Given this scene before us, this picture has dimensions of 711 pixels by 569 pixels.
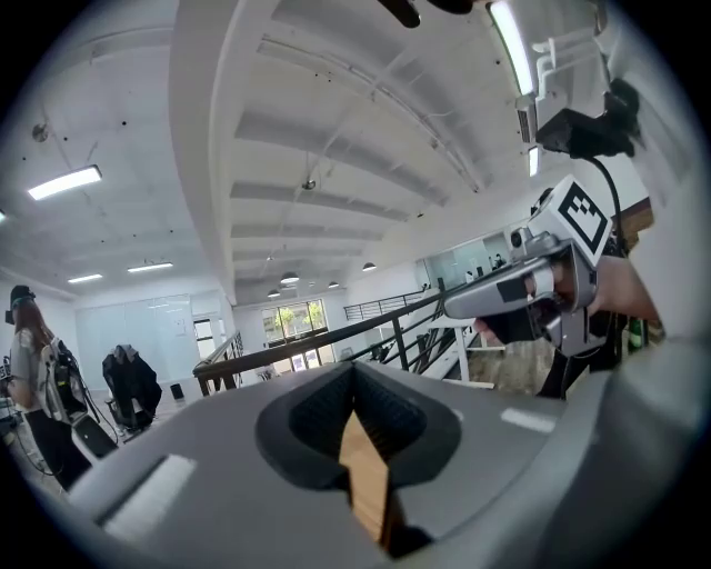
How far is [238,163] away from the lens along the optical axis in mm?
1603

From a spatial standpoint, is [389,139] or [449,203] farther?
[449,203]

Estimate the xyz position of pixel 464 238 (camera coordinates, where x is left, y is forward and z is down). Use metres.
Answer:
(-2.669, 3.656, -1.136)

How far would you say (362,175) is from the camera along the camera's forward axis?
252.2 cm

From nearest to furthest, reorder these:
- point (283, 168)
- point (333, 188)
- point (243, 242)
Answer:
point (283, 168)
point (333, 188)
point (243, 242)

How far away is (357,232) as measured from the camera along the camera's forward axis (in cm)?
469.4

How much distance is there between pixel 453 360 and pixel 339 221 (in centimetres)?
366.2

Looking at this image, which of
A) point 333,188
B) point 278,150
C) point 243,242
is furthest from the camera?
point 243,242

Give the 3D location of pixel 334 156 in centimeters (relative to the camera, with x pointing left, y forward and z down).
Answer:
(28.4, 182.8, -164.3)

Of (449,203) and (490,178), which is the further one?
(449,203)

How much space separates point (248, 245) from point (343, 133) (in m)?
3.296

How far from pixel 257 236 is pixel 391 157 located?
2979mm

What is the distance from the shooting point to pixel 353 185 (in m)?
2.751

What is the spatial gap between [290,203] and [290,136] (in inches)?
56.92

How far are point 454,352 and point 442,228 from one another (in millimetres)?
3425

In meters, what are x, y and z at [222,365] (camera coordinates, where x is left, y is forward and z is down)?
(0.587, 0.573, 0.355)

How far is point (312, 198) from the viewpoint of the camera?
2.783 metres

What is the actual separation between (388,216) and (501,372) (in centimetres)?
388.3

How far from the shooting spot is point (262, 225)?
10.345 ft

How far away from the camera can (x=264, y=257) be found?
164.23 inches

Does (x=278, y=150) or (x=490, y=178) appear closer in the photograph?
(x=278, y=150)

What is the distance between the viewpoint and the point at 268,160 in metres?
1.740

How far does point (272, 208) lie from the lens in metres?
2.744
